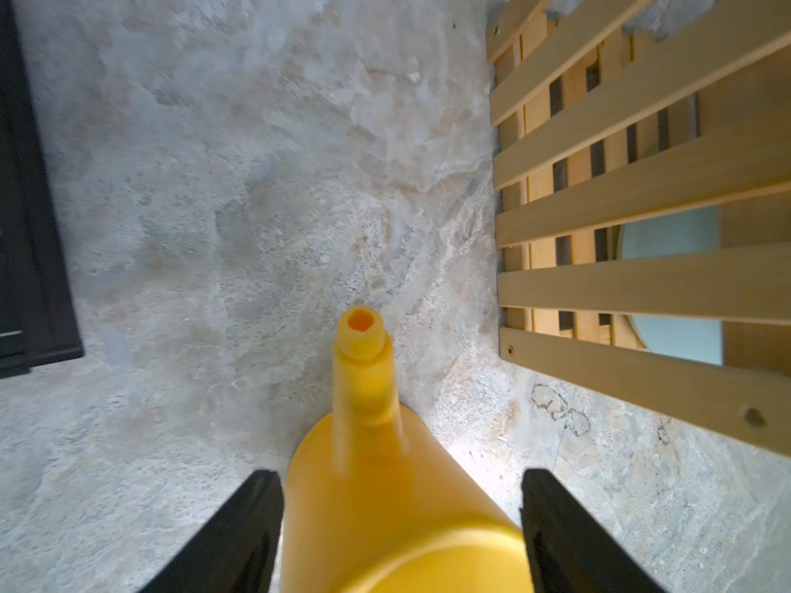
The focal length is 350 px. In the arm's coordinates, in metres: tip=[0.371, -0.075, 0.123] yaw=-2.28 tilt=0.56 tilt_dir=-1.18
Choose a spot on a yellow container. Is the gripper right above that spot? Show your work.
Yellow container: pixel (391, 521)
Going straight down, the gripper lands at: (377, 441)
Error right in the image ≈ 0.000 m
Error up in the image ≈ -0.013 m
Image right, in the arm's axes = (cos(yaw), sin(yaw)) = (cos(-2.28), sin(-2.28)) = (-0.651, -0.759)
Image up, in the arm's axes = (-sin(yaw), cos(yaw)) = (0.759, -0.651)
Move = error right × image right + error up × image up = 0.000 × (-0.651, -0.759) + (-0.013) × (0.759, -0.651) = (-0.010, 0.008) m
Target = tip + move = (0.371, -0.075) + (-0.010, 0.008) = (0.361, -0.067) m
Length of the move = √((-0.010)² + 0.008²) = 0.013 m
Lined up (within 0.02 m)? 0.013 < 0.02, so yes
